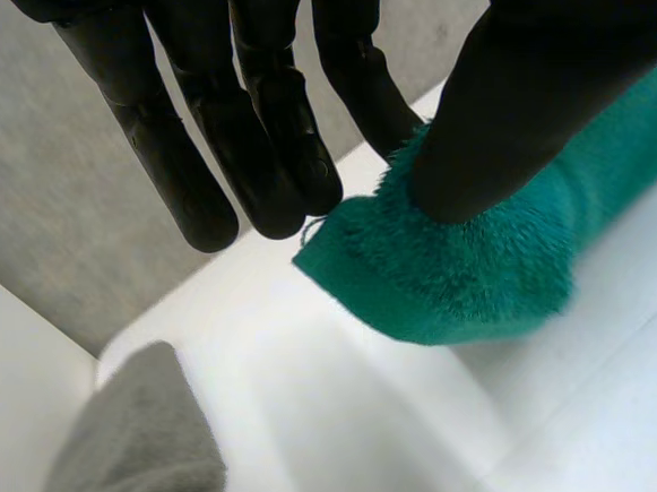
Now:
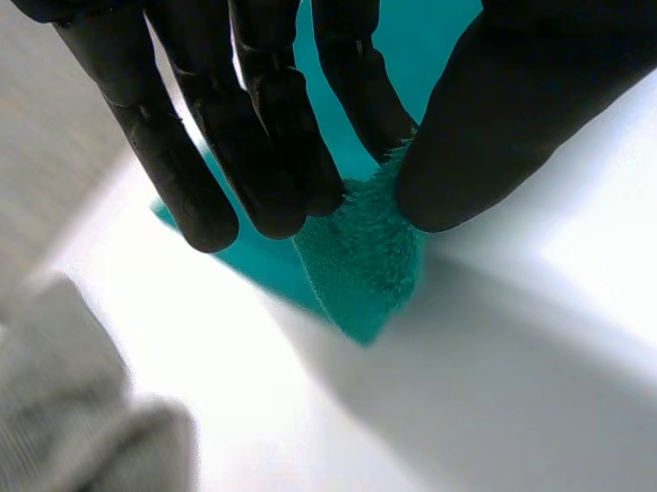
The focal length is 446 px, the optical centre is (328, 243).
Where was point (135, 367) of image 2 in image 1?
[235, 473]
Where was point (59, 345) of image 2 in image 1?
[171, 428]
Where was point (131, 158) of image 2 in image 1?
[244, 247]
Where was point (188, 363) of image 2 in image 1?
out of view
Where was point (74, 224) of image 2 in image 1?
[178, 289]
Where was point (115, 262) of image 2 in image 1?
[222, 353]
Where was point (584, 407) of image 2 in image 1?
out of view
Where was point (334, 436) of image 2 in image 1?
out of view
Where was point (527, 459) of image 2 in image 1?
out of view
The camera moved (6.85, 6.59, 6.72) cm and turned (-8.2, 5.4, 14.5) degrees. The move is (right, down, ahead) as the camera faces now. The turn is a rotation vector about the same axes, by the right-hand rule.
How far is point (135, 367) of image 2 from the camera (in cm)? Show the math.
Match in image 1: (235, 473)
Lens distortion: small
Without the rotation = (235, 473) rotated by (8.2, -5.4, -14.5) degrees = (249, 421)
Parallax in x = 249 − 135 = 114 px
Pixels from centre = 249 − 328 = -79 px
Depth = (focal length × move right − pixels from centre × move ahead) / parallax = (446 × 6.85 − (-79) × 6.72) / 114 = (3055.1 − (-530.88)) / 114 = 3585.98 / 114 = 31.5 cm
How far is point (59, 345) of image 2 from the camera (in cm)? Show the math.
Match in image 1: (171, 428)
Lens distortion: small
Without the rotation = (171, 428) rotated by (8.2, -5.4, -14.5) degrees = (176, 399)
Parallax in x = 176 − 59 = 117 px
Pixels from centre = 176 − 328 = -152 px
Depth = (focal length × move right − pixels from centre × move ahead) / parallax = (446 × 6.85 − (-152) × 6.72) / 117 = (3055.1 − (-1021.44)) / 117 = 4076.54 / 117 = 34.8 cm
